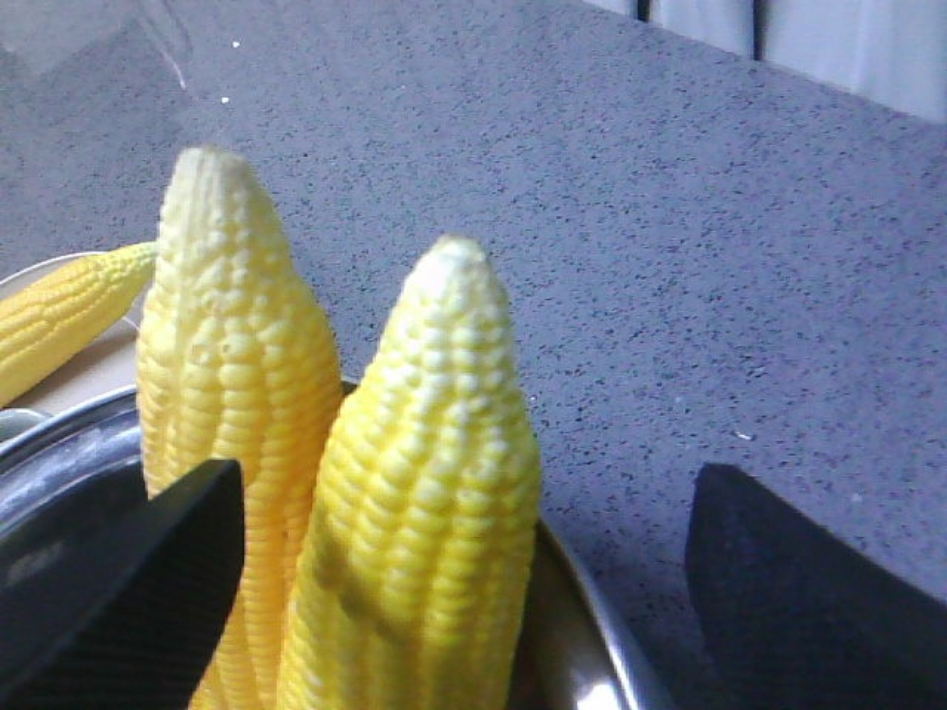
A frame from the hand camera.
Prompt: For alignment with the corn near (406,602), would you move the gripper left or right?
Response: Left

